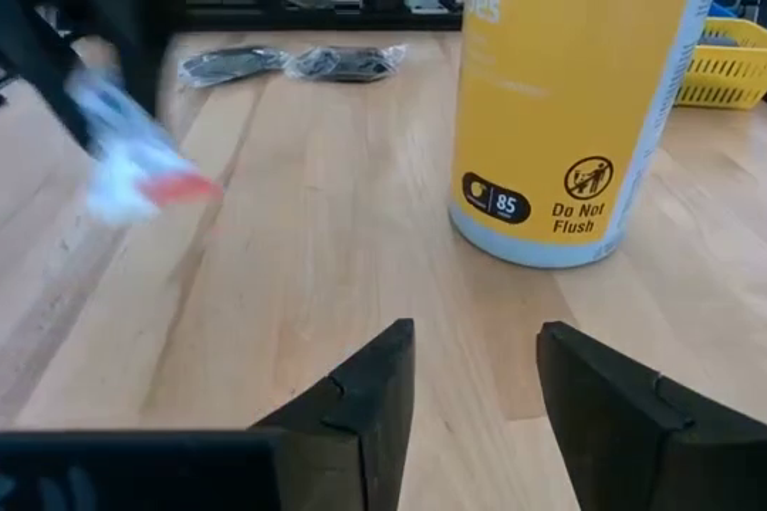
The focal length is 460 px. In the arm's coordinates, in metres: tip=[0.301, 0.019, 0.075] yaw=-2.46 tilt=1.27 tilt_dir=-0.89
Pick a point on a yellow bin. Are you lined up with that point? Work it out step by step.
Yellow bin: pixel (732, 73)
Going straight down, the gripper lands at: (459, 504)
Offset right in the image ≈ 0.261 m
Offset up in the image ≈ 0.350 m
Image right, in the arm's axes = (cos(yaw), sin(yaw)) = (cos(-2.46), sin(-2.46)) = (-0.777, -0.630)
Image up, in the arm's axes = (-sin(yaw), cos(yaw)) = (0.630, -0.777)
Move = offset right × image right + offset up × image up = 0.261 × (-0.777, -0.630) + 0.350 × (0.630, -0.777) = (0.018, -0.436) m
Target = tip + move = (0.301, 0.019) + (0.018, -0.436) = (0.319, -0.417) m
Length of the move = √(0.018² + (-0.436)²) = 0.436 m
Lined up (within 0.02 m)? 0.436 ≥ 0.02, so no
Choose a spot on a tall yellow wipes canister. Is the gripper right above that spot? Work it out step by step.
Tall yellow wipes canister: pixel (574, 63)
Going straight down, the gripper lands at: (459, 504)
Offset right in the image ≈ 0.048 m
Offset up in the image ≈ 0.117 m
Image right, in the arm's axes = (cos(yaw), sin(yaw)) = (cos(-2.46), sin(-2.46)) = (-0.777, -0.630)
Image up, in the arm's axes = (-sin(yaw), cos(yaw)) = (0.630, -0.777)
Move = offset right × image right + offset up × image up = 0.048 × (-0.777, -0.630) + 0.117 × (0.630, -0.777) = (0.036, -0.121) m
Target = tip + move = (0.301, 0.019) + (0.036, -0.121) = (0.337, -0.102) m
Length of the move = √(0.036² + (-0.121)²) = 0.126 m
Lined up (within 0.02 m)? 0.126 ≥ 0.02, so no
